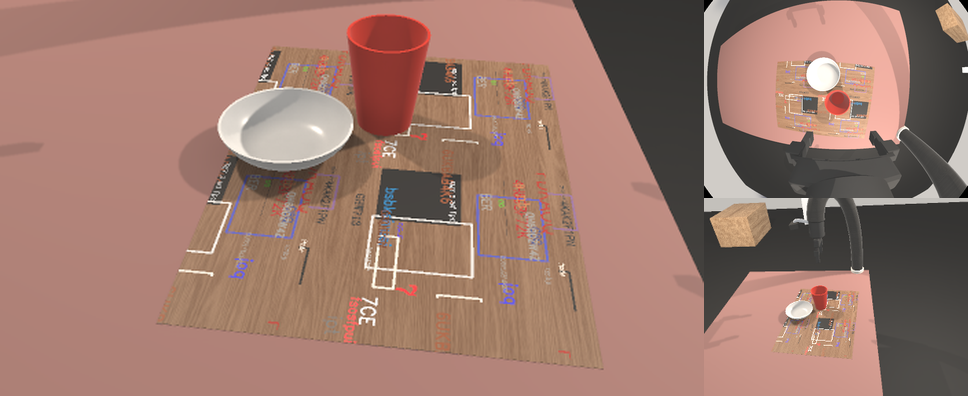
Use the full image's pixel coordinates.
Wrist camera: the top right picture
| sensor-to-bowl at x=823, y=74 distance | 43.3 cm. |
| sensor-to-cup at x=837, y=102 distance | 45.2 cm. |
| sensor-to-spot at x=773, y=102 distance | 46.8 cm. |
| sensor-to-spot at x=943, y=88 distance | 100.4 cm. |
| sensor-to-spot at x=923, y=98 distance | 105.3 cm. |
| sensor-to-spot at x=909, y=162 distance | 125.2 cm. |
| the spot at x=927, y=91 camera depth | 103.5 cm. |
| depth of the spot at x=876, y=69 | 42.5 cm. |
